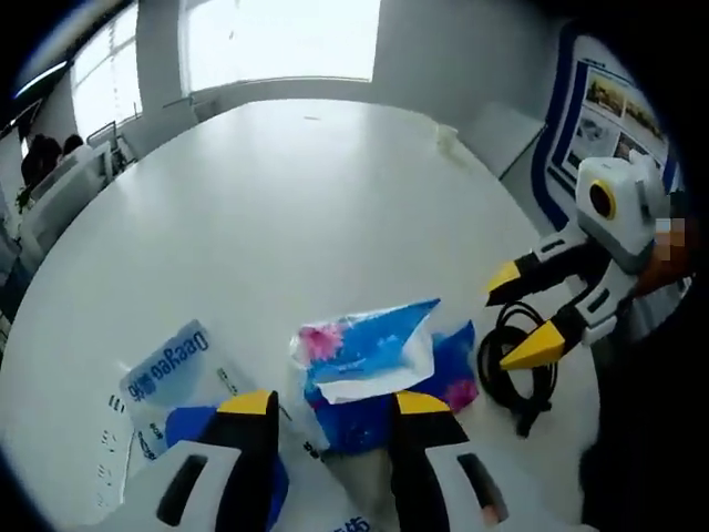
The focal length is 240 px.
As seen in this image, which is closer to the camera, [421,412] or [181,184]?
[421,412]

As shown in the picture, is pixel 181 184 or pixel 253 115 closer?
pixel 181 184

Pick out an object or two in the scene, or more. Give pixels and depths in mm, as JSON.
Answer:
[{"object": "flat white-and-blue wipes packet", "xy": [166, 371], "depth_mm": 141}, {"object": "round white table", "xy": [277, 200], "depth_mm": 322}]

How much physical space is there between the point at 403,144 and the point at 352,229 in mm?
364

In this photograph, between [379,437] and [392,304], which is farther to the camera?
[392,304]

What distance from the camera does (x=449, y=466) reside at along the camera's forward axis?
0.05 meters

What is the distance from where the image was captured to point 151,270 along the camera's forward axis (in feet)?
0.78

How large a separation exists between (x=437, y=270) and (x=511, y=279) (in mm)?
104

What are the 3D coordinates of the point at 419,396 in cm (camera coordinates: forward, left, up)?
(9.8, -3.6, -5.4)

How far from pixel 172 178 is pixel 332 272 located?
47.1cm

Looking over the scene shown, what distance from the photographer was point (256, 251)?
26.0 centimetres

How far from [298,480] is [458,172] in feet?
1.81

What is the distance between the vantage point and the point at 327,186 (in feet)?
1.13

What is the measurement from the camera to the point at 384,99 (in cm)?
143.0

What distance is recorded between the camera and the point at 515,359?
0.382 feet

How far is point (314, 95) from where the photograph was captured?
4.945 ft

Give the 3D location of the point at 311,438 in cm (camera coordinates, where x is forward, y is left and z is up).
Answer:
(13.8, 2.2, -10.9)

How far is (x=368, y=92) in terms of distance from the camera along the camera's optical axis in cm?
142.1
